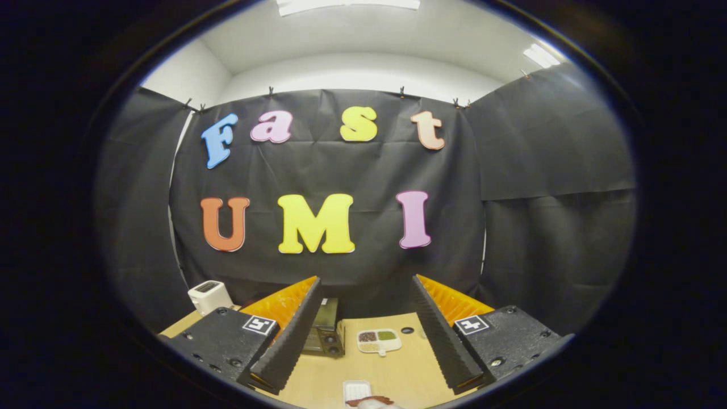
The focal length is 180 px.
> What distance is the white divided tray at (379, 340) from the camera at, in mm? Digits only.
514
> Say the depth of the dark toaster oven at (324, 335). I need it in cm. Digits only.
36.5
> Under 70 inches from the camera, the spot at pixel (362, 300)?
yes
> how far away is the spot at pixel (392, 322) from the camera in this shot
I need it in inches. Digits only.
26.1
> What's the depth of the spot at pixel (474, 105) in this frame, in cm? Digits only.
86.7
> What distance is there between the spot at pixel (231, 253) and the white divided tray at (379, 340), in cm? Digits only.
81.3
